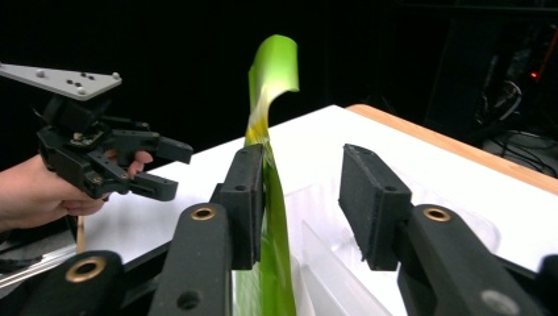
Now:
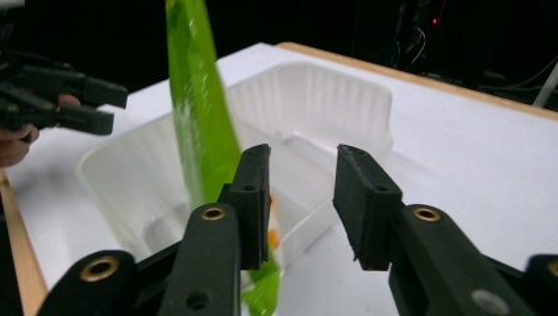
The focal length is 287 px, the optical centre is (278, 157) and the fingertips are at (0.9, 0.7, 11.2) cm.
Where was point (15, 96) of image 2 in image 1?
[102, 165]
